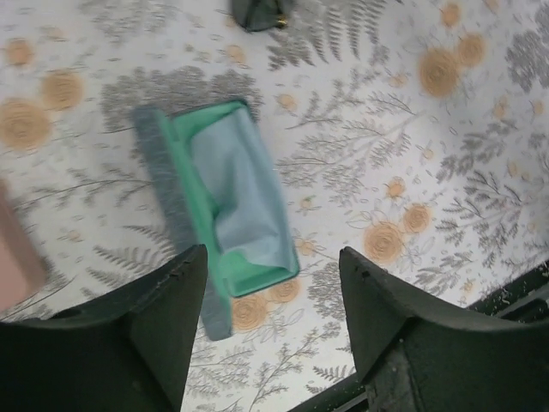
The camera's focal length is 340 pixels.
Input: The case at (227, 207) further away than the spot at (481, 264)? Reply YES or NO.
Output: NO
Input: Let me know the depth of the light blue cloth at (241, 193). [centimeters]
Output: 29.0 cm
Input: How far is the light blue cloth at (241, 193) located from the spot at (276, 374) in centimeters?
Output: 17.8 cm
